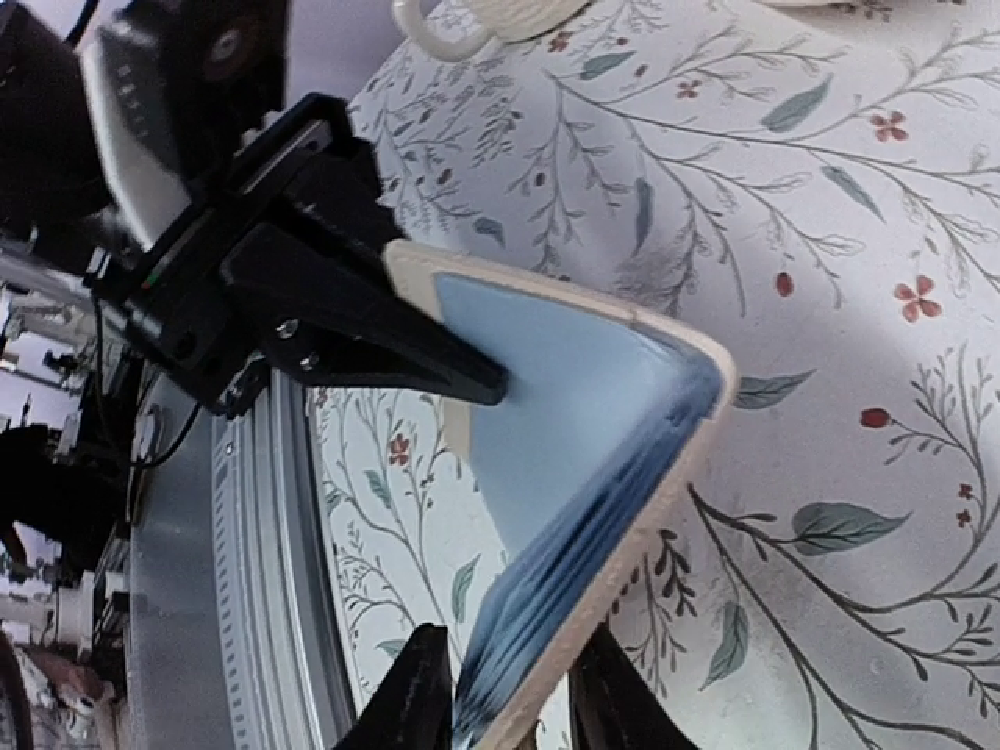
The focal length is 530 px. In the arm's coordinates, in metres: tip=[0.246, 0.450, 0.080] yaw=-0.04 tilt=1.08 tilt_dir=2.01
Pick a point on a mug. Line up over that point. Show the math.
Mug: pixel (505, 19)
Spot straight below the gripper: (661, 625)
Gap right in the image ≈ -0.021 m
Gap up in the image ≈ 0.310 m
Image right, in the arm's axes = (cos(yaw), sin(yaw)) = (cos(-0.04), sin(-0.04)) = (0.999, -0.040)
Image up, in the arm's axes = (-sin(yaw), cos(yaw)) = (0.040, 0.999)
Move = gap right · image right + gap up · image up = -0.021 · (0.999, -0.040) + 0.310 · (0.040, 0.999) = (-0.009, 0.311) m
Target = tip + move = (0.246, 0.450) + (-0.009, 0.311) = (0.237, 0.761) m
Distance to move = √((-0.009)² + 0.311²) = 0.311 m
Lined up before the move (within 0.02 m)? 0.311 ≥ 0.02, so no
